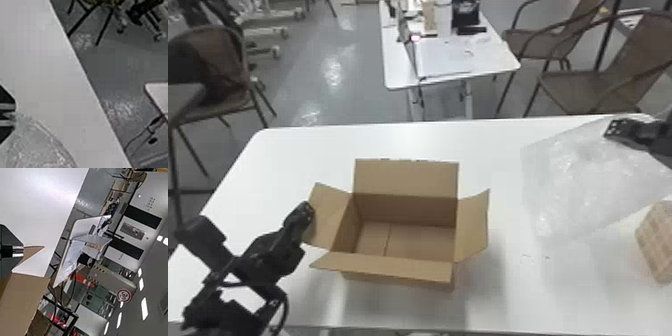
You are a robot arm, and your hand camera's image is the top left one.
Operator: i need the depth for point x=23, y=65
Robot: The depth is 712 millimeters.
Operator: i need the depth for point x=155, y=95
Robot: The depth is 1178 millimeters.
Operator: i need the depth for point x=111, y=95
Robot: The depth is 2466 millimeters.
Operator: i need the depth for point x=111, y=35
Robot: The depth is 3125 millimeters.
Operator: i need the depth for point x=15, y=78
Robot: The depth is 674 millimeters.
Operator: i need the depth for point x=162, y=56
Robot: The depth is 3481 millimeters.
